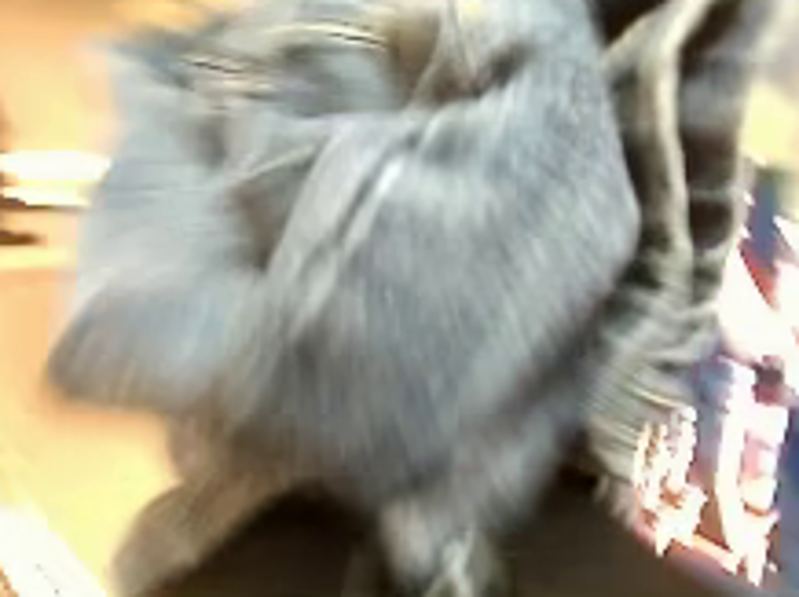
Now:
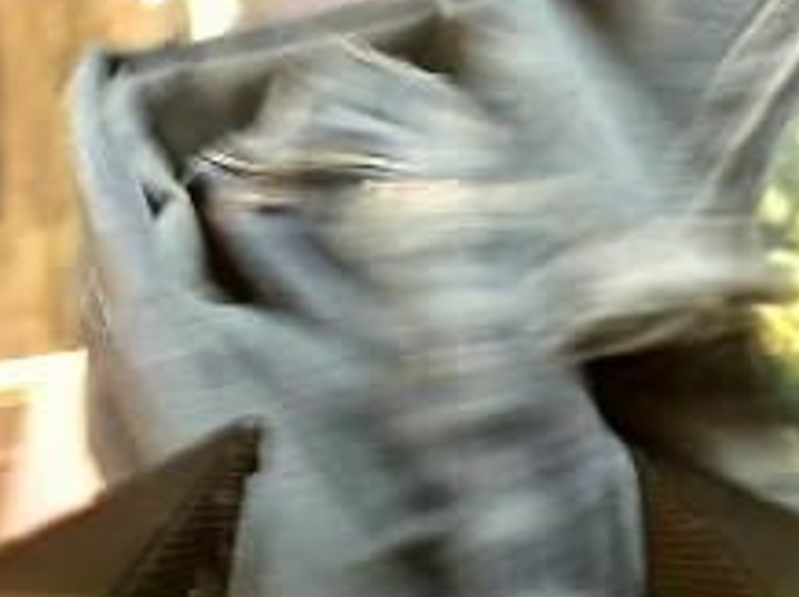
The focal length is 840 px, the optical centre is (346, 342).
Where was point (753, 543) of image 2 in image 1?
on the gripper
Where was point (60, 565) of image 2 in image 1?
on the gripper
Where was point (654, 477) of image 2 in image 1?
on the gripper
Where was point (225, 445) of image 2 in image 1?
on the gripper
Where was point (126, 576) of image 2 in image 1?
on the gripper
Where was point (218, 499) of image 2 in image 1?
on the gripper
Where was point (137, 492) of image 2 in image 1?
on the gripper
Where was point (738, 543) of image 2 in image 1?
on the gripper
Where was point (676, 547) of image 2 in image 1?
on the gripper
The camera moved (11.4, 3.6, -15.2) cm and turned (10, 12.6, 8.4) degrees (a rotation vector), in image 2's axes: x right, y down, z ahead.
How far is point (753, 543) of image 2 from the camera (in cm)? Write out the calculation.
In image 1: it moves with the camera, so can't triangulate
Depth by eye ≈ 11.0 cm
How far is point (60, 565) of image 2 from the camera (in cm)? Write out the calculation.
In image 1: it moves with the camera, so can't triangulate
Depth by eye ≈ 10.6 cm
